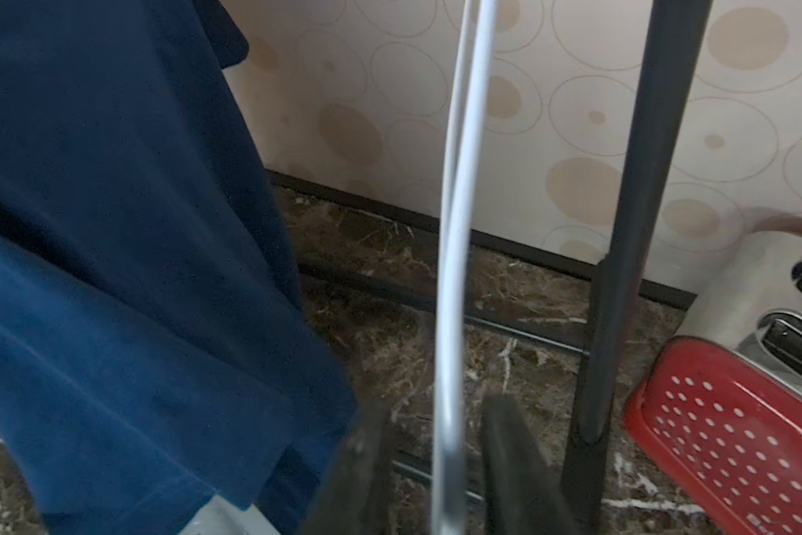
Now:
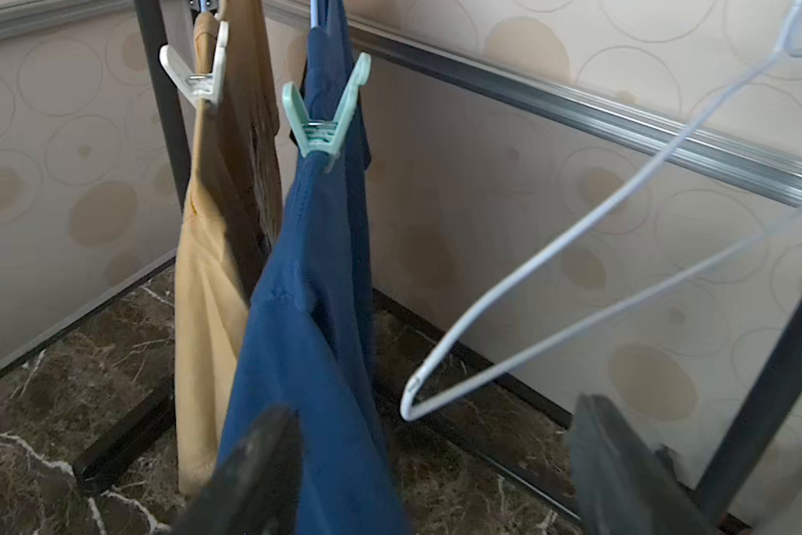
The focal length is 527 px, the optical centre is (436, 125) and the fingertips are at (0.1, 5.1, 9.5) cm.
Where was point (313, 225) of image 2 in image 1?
out of view
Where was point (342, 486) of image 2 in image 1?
[141, 393]
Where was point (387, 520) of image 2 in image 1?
[220, 410]
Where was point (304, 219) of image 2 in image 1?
out of view
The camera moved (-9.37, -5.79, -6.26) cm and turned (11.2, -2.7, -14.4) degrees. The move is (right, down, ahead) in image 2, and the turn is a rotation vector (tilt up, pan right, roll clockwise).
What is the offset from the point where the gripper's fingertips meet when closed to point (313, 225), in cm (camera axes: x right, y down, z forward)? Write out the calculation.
In image 1: out of view, so can't triangulate
Estimated depth: about 24.4 cm
Right of the camera: about -5.7 cm
Down from the camera: about 4.3 cm
Offset = (right, down, depth) - fingertips = (-5.7, 4.3, 24.4) - (0.1, 5.1, 9.5) = (-5.8, -0.8, 14.9) cm
Would the fingertips close on that exact spot? no
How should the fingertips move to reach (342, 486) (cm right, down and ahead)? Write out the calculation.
In image 1: (141, 393)
Lens distortion: small
Corrected for the turn = (141, 393) rotated by (-11.2, 2.7, 14.4) degrees = (67, 436)
Disparity in x = 67 - 342 = -275 px
Pixels from centre = 67 - 436 = -369 px
Depth = (focal length * move right - pixels from centre * move ahead) / disparity = (527 * (-9.37) - (-369) * (-6.26)) / (-275) = (-4937.99 - 2309.94) / (-275) = -7247.93 / (-275) = 26.4 cm
Right of the camera: about -4.7 cm
Down from the camera: about 16.9 cm
Offset = (right, down, depth) - fingertips = (-4.7, 16.9, 26.4) - (0.1, 5.1, 9.5) = (-4.8, 11.8, 16.9) cm
Would the fingertips close on that exact spot? no
